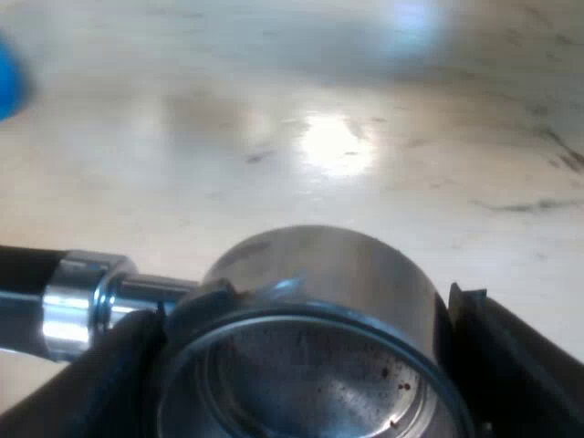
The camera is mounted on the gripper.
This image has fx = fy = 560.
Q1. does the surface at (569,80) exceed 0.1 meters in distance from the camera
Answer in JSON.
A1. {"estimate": true}

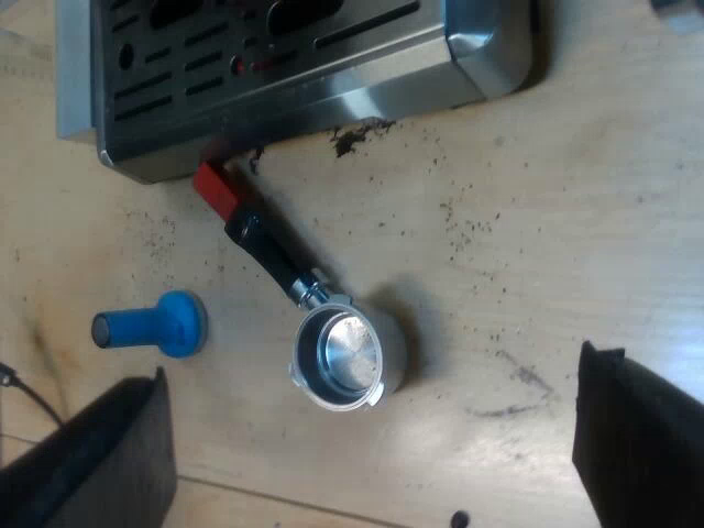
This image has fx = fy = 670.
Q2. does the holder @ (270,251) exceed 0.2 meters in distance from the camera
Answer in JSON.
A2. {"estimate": true}

